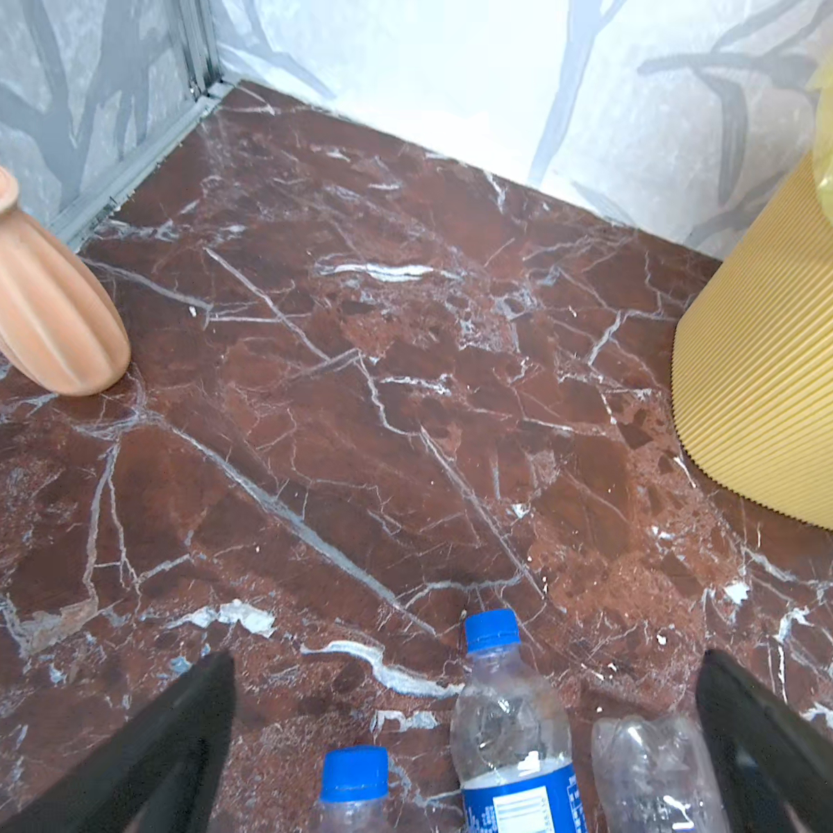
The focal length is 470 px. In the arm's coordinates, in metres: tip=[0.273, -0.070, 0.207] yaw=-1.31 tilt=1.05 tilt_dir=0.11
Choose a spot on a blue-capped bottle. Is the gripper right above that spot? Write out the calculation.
Blue-capped bottle: pixel (510, 721)
Spot straight below the gripper: (369, 716)
Error right in the picture: about 0.063 m
Error up in the picture: about -0.003 m
Picture right, in the arm's axes = (cos(yaw), sin(yaw)) = (cos(-1.31), sin(-1.31)) = (0.258, -0.966)
Picture up, in the arm's axes = (-sin(yaw), cos(yaw)) = (0.966, 0.258)
Move = error right * picture right + error up * picture up = 0.063 * (0.258, -0.966) + (-0.003) * (0.966, 0.258) = (0.013, -0.062) m
Goal = tip + move = (0.273, -0.070) + (0.013, -0.062) = (0.286, -0.132) m
Length of the move = sqrt(0.013^2 + (-0.062)^2) = 0.063 m
Lined up (within 0.02 m)? 0.063 >= 0.02, so no
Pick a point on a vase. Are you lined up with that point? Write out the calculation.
Vase: pixel (43, 307)
Spot straight below the gripper: (369, 716)
Error right in the picture: about -0.190 m
Error up in the picture: about 0.169 m
Picture right, in the arm's axes = (cos(yaw), sin(yaw)) = (cos(-1.31), sin(-1.31)) = (0.258, -0.966)
Picture up, in the arm's axes = (-sin(yaw), cos(yaw)) = (0.966, 0.258)
Move = error right * picture right + error up * picture up = -0.190 * (0.258, -0.966) + 0.169 * (0.966, 0.258) = (0.114, 0.227) m
Goal = tip + move = (0.273, -0.070) + (0.114, 0.227) = (0.387, 0.157) m
Length of the move = sqrt(0.114^2 + 0.227^2) = 0.254 m
Lined up (within 0.02 m)? 0.254 >= 0.02, so no
